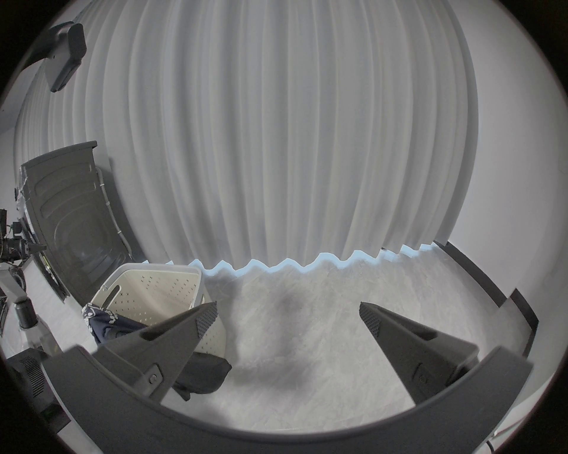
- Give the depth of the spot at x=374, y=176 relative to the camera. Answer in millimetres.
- ~671 mm.
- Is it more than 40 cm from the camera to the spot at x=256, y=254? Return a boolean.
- True
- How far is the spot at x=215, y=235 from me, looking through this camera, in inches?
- ~31.6 in.
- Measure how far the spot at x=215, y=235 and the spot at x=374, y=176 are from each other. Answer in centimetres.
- ~88.0 cm.
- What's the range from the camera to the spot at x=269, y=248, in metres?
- ~0.815 m.
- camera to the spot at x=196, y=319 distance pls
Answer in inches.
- ~3.0 in.
